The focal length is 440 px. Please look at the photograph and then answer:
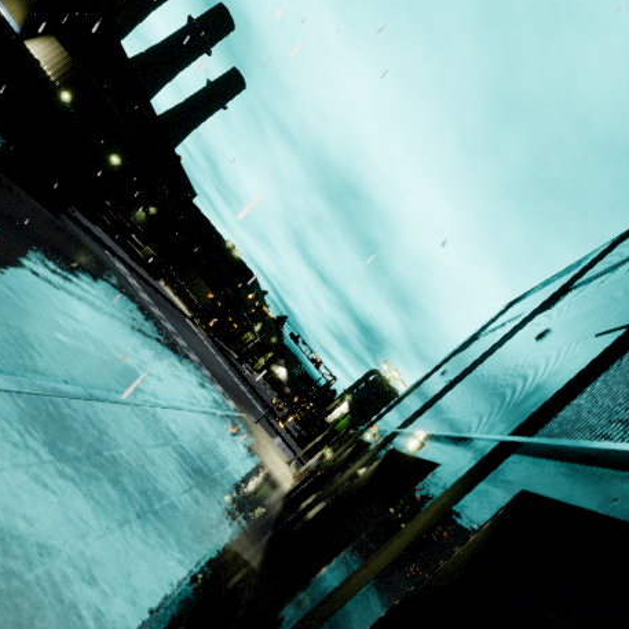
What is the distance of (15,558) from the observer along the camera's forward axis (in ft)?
13.3

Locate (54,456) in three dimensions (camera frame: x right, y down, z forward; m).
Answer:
(-3.67, 2.03, 5.98)

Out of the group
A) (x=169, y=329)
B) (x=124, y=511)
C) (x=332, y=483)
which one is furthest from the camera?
(x=169, y=329)

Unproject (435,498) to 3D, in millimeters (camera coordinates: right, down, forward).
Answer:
(1603, 2477, 5603)

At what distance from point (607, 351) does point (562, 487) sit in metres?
2.81

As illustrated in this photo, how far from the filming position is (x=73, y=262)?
18.7 m

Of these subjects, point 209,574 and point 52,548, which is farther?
point 209,574

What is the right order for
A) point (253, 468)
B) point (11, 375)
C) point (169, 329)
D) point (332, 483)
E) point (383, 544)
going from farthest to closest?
point (169, 329), point (253, 468), point (332, 483), point (11, 375), point (383, 544)

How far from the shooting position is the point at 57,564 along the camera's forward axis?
443 centimetres

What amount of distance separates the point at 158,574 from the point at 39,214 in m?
18.9

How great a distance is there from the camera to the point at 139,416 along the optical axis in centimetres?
1039

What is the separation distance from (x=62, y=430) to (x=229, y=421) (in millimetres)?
15056

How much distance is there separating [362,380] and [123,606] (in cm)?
6165

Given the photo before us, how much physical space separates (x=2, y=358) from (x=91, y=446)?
2164 mm

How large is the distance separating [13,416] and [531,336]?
1176 centimetres

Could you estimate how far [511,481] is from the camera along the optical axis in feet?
16.5

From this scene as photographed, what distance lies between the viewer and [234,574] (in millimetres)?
8173

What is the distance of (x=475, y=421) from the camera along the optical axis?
844 centimetres

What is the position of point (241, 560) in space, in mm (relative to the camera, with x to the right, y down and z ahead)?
(-1603, 5417, 9028)

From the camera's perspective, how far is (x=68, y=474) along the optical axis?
5.93m

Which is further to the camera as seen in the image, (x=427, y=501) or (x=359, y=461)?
(x=359, y=461)

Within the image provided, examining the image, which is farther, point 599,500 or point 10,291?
point 10,291

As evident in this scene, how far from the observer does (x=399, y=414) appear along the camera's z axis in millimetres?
17518
